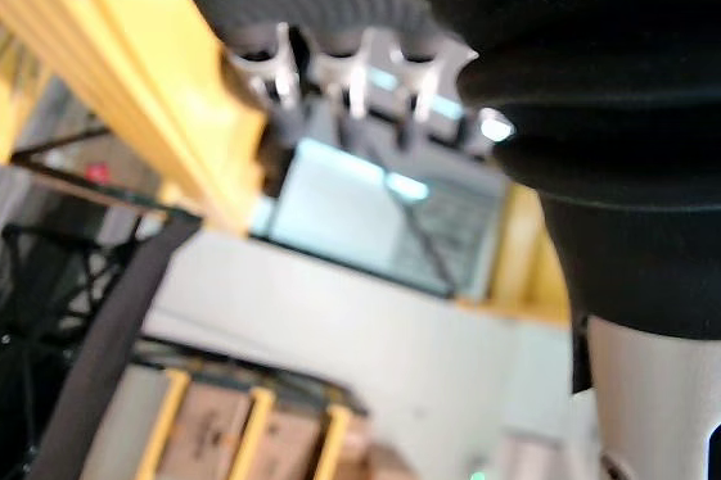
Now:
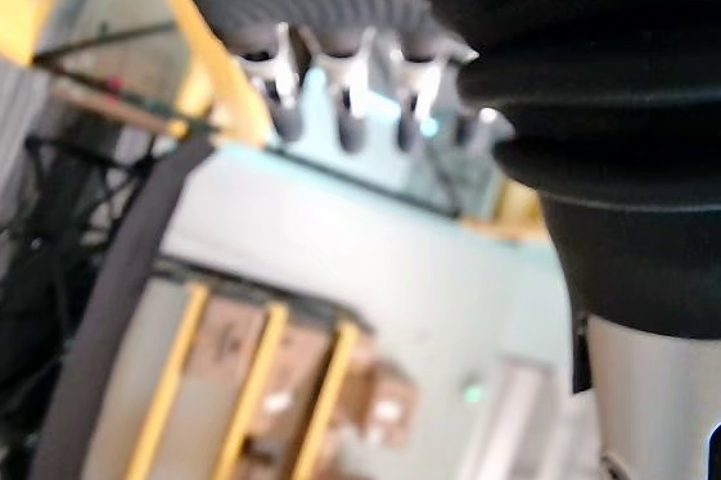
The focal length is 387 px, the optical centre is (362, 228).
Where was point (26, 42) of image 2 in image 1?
[5, 142]
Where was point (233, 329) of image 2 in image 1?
[214, 419]
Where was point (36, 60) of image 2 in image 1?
[15, 159]
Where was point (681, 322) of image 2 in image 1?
on the gripper
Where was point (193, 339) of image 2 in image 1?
[171, 432]
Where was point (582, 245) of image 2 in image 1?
on the gripper
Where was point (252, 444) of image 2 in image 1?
out of view
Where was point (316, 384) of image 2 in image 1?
[306, 478]
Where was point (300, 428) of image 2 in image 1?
out of view
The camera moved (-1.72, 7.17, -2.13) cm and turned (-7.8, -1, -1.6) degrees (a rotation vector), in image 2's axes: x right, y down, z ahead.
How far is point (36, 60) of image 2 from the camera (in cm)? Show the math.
Match in image 1: (15, 159)
Lens distortion: small
Without the rotation = (15, 159) rotated by (7.8, 1, 1.6) degrees = (18, 95)
Shift in y = 95 - 60 = 35 px
Pixels from centre = 95 - 228 = -133 px
Depth = (focal length * move down - pixels from centre * move ahead) / shift = (387 * 7.17 - (-133) * (-2.13)) / 35 = (2774.79 - 283.29) / 35 = 2491.5 / 35 = 71.2 cm
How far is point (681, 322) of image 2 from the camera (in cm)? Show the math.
Match in image 1: it moves with the camera, so can't triangulate
Estimated depth ~ 6.8 cm
